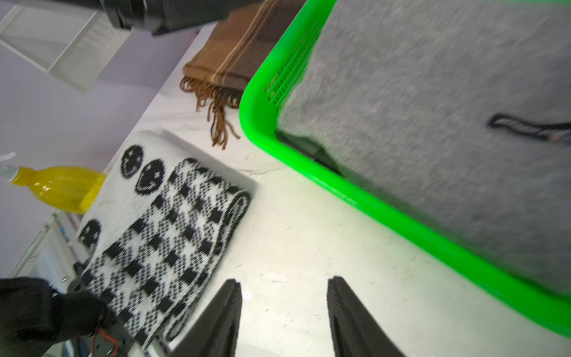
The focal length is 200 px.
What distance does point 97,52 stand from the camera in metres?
0.360

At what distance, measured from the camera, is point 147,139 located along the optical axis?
40.9 centimetres

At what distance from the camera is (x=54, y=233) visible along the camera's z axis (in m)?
0.476

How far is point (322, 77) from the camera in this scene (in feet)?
0.878

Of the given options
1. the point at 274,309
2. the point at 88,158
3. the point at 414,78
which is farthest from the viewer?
the point at 88,158

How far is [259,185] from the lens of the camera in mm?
334

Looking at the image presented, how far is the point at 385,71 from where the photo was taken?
0.243 meters

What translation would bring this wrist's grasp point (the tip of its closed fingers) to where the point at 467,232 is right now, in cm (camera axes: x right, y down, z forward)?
(14.7, -0.9, 6.5)

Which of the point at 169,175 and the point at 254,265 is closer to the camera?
the point at 254,265

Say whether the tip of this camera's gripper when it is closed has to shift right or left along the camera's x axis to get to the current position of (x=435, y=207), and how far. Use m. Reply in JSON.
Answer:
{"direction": "right", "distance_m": 0.134}

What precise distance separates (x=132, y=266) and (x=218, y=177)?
0.192 metres

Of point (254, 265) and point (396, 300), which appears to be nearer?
point (396, 300)

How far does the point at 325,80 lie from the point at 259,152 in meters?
0.153

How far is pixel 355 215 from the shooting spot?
27.0cm

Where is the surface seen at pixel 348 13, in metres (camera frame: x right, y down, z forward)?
(0.086, -0.196, 0.258)

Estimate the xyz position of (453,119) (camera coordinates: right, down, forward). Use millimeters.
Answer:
(165, -51, 192)

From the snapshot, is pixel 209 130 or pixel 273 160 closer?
pixel 273 160

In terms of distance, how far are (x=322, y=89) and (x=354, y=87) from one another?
4.1cm

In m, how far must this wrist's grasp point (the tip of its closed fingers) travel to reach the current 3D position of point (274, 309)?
0.206

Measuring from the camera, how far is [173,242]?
1.025 ft

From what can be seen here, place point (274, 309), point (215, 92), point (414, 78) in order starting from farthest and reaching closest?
point (215, 92) → point (274, 309) → point (414, 78)

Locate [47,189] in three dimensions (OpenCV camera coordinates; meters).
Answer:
(-0.471, 0.025, 0.399)

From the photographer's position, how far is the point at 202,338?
0.064m

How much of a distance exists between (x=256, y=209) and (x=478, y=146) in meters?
0.268

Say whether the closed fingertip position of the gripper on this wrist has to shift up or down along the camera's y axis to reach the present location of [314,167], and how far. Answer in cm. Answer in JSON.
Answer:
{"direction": "up", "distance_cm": 5.9}

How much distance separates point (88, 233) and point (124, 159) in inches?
5.61

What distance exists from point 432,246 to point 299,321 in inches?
7.09
